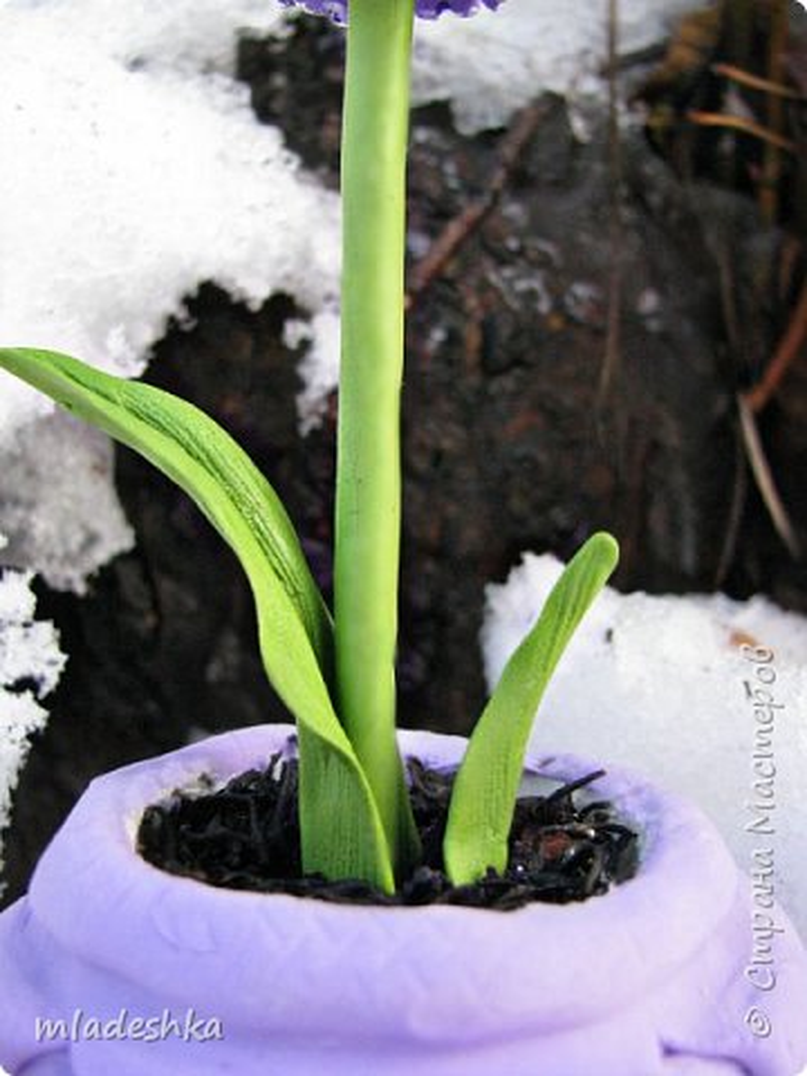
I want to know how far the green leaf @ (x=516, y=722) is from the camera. 27.5 cm.
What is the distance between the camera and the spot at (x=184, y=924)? 25.3 cm.
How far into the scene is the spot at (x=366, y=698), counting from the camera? 28.1 cm.
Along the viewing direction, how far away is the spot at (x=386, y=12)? 26.7 cm.
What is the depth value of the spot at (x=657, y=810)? 29.1 cm.
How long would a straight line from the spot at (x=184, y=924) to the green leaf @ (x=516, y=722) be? 4.8 cm.
